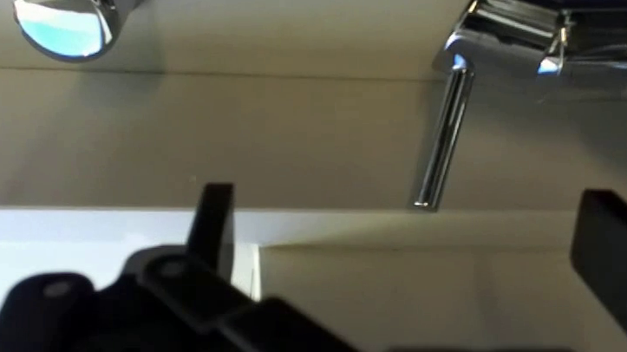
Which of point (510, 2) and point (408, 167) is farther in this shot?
point (408, 167)

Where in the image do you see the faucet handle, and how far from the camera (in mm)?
[444,141], 260 mm

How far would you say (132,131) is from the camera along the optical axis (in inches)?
11.24

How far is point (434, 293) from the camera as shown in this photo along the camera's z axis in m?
0.26

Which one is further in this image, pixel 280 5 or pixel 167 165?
pixel 280 5

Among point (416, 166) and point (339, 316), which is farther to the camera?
point (416, 166)

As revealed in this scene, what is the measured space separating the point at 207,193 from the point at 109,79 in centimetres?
19.0

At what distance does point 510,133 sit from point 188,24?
0.540 feet

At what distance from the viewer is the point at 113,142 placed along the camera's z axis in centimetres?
27.8

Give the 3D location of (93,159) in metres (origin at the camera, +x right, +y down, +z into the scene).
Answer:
(-0.095, -0.007, 0.270)

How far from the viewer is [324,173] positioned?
0.28m

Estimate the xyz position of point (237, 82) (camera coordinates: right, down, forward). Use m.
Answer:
(-0.039, -0.048, 0.320)

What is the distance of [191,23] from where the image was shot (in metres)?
0.30

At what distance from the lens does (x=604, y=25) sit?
245mm

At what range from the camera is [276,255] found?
269 mm

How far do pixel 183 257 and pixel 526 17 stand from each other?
180 millimetres

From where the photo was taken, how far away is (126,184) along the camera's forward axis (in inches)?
10.25

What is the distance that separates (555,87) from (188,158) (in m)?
0.15
